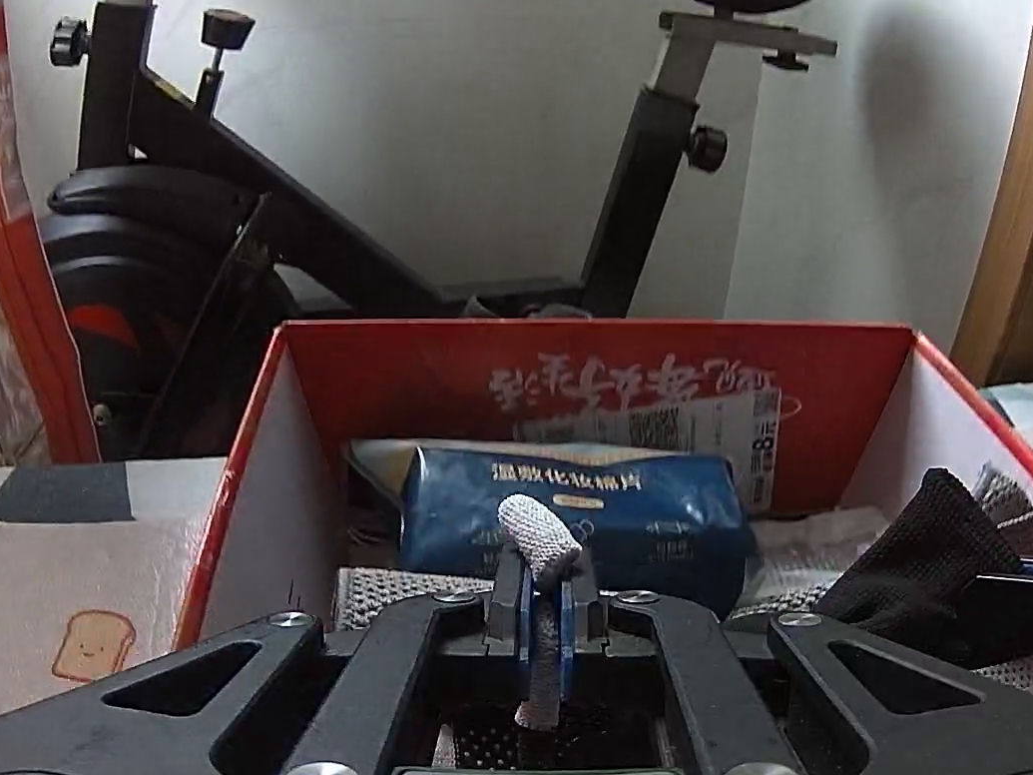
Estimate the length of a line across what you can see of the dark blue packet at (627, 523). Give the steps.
True span ≈ 13.0 cm
Opposite edges: (403, 490), (755, 542)
Span in pixels = sqrt((755 - 403)^2 + (542 - 490)^2) = 356 px
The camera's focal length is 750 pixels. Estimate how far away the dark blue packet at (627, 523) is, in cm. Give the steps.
Depth = focal length * true span / span in pixels = 750 * 13.0 / 356 = 27.4 cm
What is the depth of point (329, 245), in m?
0.772
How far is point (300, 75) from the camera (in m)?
0.922
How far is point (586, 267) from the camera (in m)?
0.857
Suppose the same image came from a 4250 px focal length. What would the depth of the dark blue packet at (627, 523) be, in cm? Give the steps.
Depth = focal length * true span / span in pixels = 4250 * 13.0 / 356 = 155.2 cm
